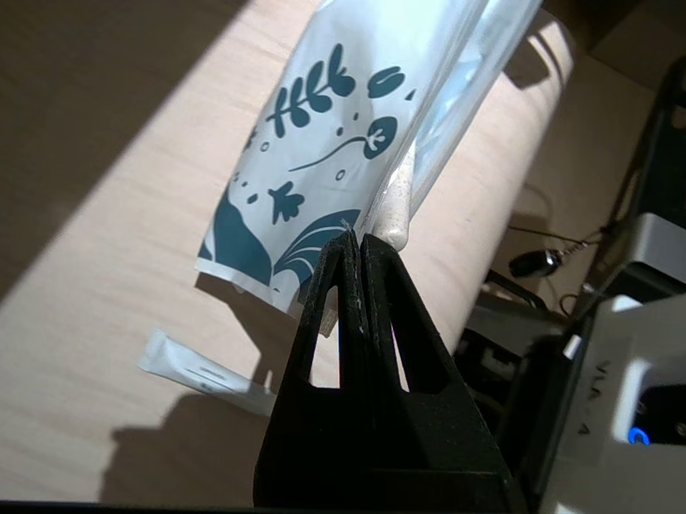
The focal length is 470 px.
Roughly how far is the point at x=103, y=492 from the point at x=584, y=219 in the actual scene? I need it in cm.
134.6 cm
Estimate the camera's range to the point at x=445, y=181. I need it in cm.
27.6 cm
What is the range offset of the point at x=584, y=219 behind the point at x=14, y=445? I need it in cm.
110.3 cm
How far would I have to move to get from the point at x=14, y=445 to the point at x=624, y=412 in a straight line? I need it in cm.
36.3 cm
